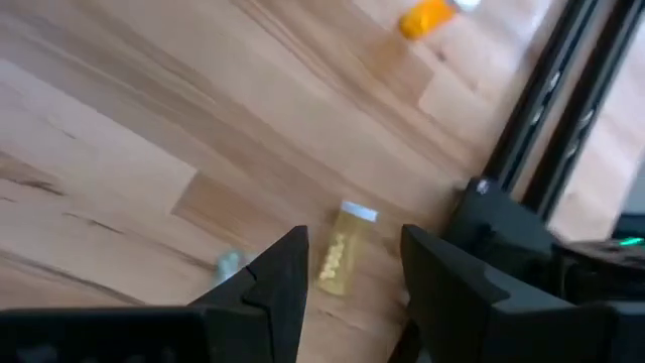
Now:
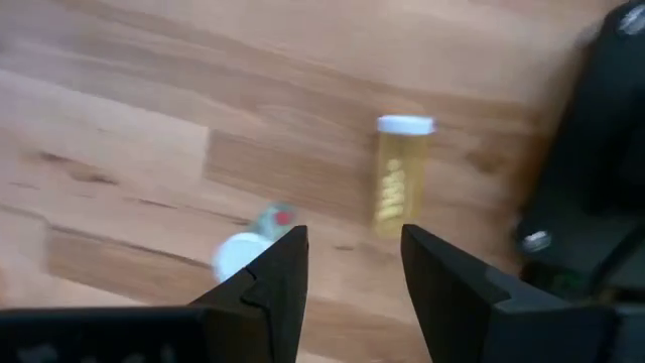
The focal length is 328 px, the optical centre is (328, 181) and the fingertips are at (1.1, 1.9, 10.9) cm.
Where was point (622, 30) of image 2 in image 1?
[478, 192]
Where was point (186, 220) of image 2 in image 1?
[134, 250]
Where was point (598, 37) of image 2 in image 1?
[467, 190]
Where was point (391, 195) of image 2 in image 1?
[331, 261]
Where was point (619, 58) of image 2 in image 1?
[475, 205]
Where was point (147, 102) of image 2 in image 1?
[135, 124]
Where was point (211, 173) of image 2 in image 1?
[181, 210]
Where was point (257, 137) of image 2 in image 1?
[239, 190]
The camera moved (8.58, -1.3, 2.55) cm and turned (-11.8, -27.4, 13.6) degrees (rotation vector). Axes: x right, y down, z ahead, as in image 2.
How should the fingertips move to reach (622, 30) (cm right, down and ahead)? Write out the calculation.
Same point in image 1: (478, 192)
Lens distortion: small
Corrected for the turn = (478, 192) rotated by (11.8, 27.4, -13.6) degrees = (745, 31)
Disparity in x = 745 - 622 = 123 px
Pixels from centre = 745 - 328 = 417 px
Depth = (focal length * move right - pixels from centre * move ahead) / disparity = (328 * 8.58 - 417 * 2.55) / 123 = (2814.24 - 1063.35) / 123 = 1750.89 / 123 = 14.2 cm
Right of the camera ~ 12.9 cm
Down from the camera ~ -6.6 cm
Offset = (right, down, depth) - fingertips = (12.9, -6.6, 14.2) - (1.1, 1.9, 10.9) = (11.8, -8.5, 3.3) cm
Between the fingers? no
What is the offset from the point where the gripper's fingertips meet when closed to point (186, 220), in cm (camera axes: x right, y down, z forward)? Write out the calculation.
Same point in image 1: (134, 250)
Lens distortion: small
Corrected for the turn = (134, 250) rotated by (11.8, 27.4, -13.6) degrees = (322, 196)
Disparity in x = 322 - 186 = 136 px
Pixels from centre = 322 - 328 = -6 px
Depth = (focal length * move right - pixels from centre * move ahead) / disparity = (328 * 8.58 - (-6) * 2.55) / 136 = (2814.24 - (-15.3)) / 136 = 2829.54 / 136 = 20.8 cm
Right of the camera = (x - centre x) * depth / focal length = (186 - 328) * 20.8 / 328 = -9.0 cm
Down from the camera = (y - centre y) * depth / focal length = (220 - 181) * 20.8 / 328 = 2.5 cm
Offset = (right, down, depth) - fingertips = (-9.0, 2.5, 20.8) - (1.1, 1.9, 10.9) = (-10.1, 0.6, 9.9) cm
Between the fingers? no
